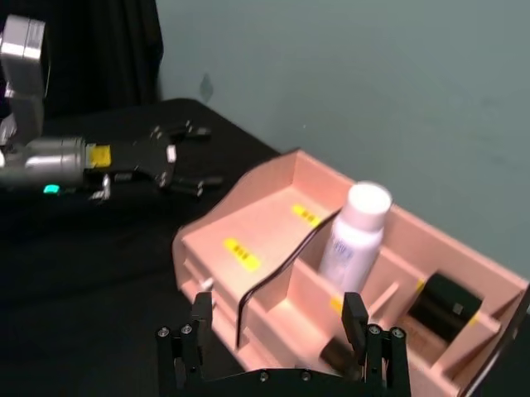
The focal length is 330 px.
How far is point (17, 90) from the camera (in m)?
0.25
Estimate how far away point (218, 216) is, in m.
0.38
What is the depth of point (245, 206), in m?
0.40
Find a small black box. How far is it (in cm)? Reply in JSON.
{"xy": [442, 304], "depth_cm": 24.1}
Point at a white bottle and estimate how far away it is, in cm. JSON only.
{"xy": [354, 236], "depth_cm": 26.5}
